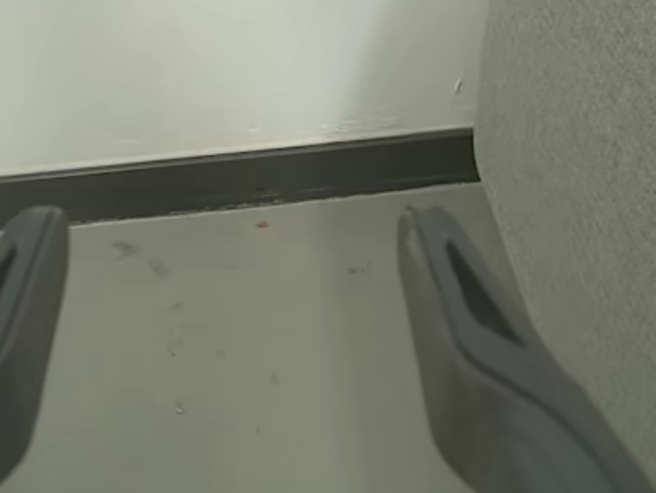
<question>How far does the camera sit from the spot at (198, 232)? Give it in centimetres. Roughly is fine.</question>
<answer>About 60 cm</answer>
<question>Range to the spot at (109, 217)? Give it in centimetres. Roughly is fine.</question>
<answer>About 61 cm</answer>
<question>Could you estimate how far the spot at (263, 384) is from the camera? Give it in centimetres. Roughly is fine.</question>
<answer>About 52 cm</answer>
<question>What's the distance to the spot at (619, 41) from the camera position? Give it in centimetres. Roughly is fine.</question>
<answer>About 28 cm</answer>
